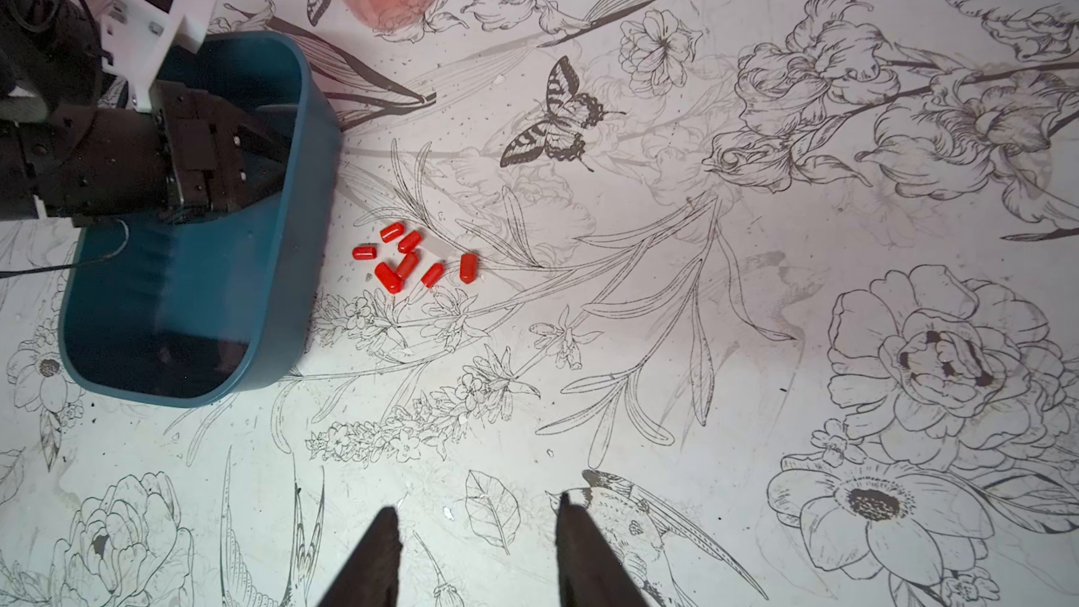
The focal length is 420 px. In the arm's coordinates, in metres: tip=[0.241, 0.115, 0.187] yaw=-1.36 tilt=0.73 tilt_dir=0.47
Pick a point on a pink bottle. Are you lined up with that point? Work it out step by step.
Pink bottle: pixel (385, 3)
Where the gripper would land if lowered vertically: (544, 449)
Gap right in the image ≈ -0.118 m
Gap up in the image ≈ 0.321 m
Image right, in the arm's axes = (cos(yaw), sin(yaw)) = (cos(-1.36), sin(-1.36)) = (0.209, -0.978)
Image up, in the arm's axes = (-sin(yaw), cos(yaw)) = (0.978, 0.209)
Move = gap right × image right + gap up × image up = -0.118 × (0.209, -0.978) + 0.321 × (0.978, 0.209) = (0.289, 0.182) m
Target = tip + move = (0.241, 0.115) + (0.289, 0.182) = (0.530, 0.297) m
Length of the move = √(0.289² + 0.182²) = 0.342 m
Lined up (within 0.02 m)? 0.342 ≥ 0.02, so no
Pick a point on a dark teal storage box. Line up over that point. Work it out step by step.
Dark teal storage box: pixel (183, 325)
Where the gripper would land if lowered vertically: (544, 449)
Gap right in the image ≈ -0.292 m
Gap up in the image ≈ 0.081 m
Image right, in the arm's axes = (cos(yaw), sin(yaw)) = (cos(-1.36), sin(-1.36)) = (0.209, -0.978)
Image up, in the arm's axes = (-sin(yaw), cos(yaw)) = (0.978, 0.209)
Move = gap right × image right + gap up × image up = -0.292 × (0.209, -0.978) + 0.081 × (0.978, 0.209) = (0.018, 0.303) m
Target = tip + move = (0.241, 0.115) + (0.018, 0.303) = (0.259, 0.418) m
Length of the move = √(0.018² + 0.303²) = 0.304 m
Lined up before the move (within 0.02 m)? 0.304 ≥ 0.02, so no
